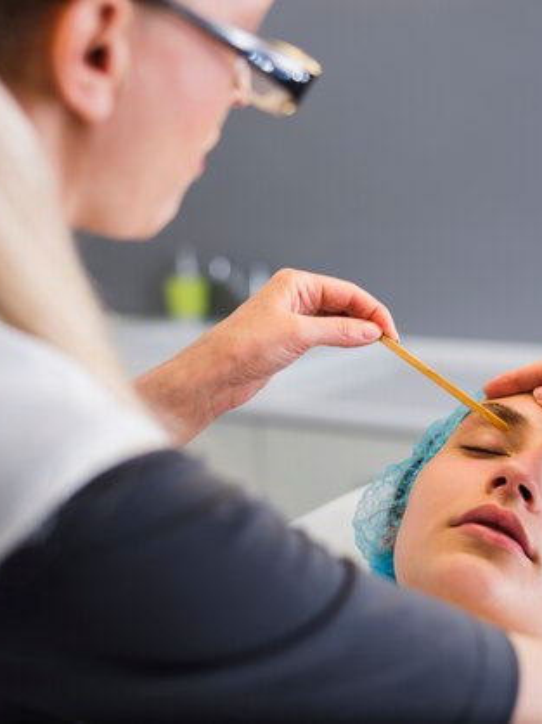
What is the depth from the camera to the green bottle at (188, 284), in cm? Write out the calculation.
Edge pixels: (187, 245), (187, 322)
True size parallel to the image plane ~ 18.0 cm
Size in pixels = 322 - 245 = 77 px
Focal length ~ 1390 px
Distance = focal length * true size / size in pixels = 1390 * 18.0 / 77 = 324.9 cm
